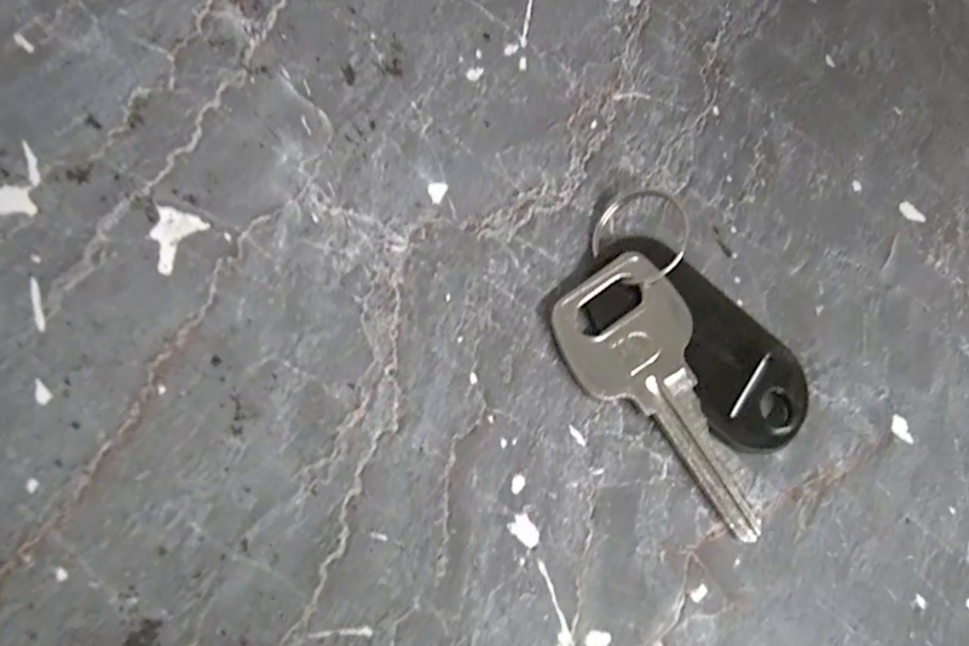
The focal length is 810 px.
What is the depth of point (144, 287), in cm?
12.7
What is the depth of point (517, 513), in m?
0.136
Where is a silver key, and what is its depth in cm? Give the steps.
Location: (629, 361)
Edge pixels: (585, 280), (757, 512)
Size in pixels = √((757 − 585)² + (512 − 280)²) = 289 px
Physical size ≈ 5.1 cm
Depth = focal length × physical size ÷ size in pixels = 810 × 5.1 ÷ 289 = 14.3 cm
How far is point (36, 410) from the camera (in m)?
0.118
